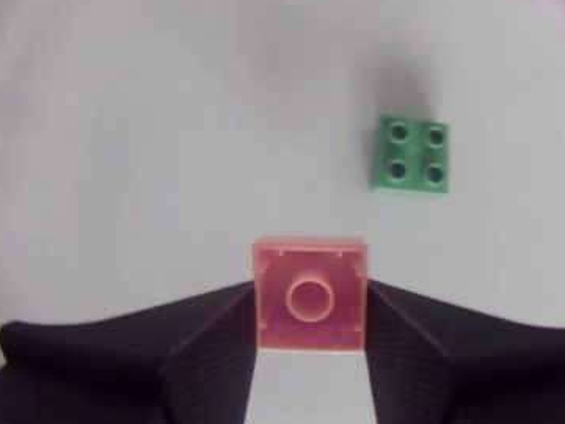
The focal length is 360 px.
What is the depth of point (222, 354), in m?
0.07
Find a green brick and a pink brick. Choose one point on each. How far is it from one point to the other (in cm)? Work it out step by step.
Green brick: at (411, 142), depth: about 14.6 cm
Pink brick: at (309, 269), depth: about 9.5 cm
Difference in the image plane: about 6.0 cm
Depth difference = 14.6 - 9.5 = 5.1 cm
Total distance = sqrt(difference in the image plane^2 + depth difference^2) = sqrt(6.0^2 + 5.1^2) = 7.9 cm
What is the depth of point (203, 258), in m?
0.16
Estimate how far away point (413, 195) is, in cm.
16.3
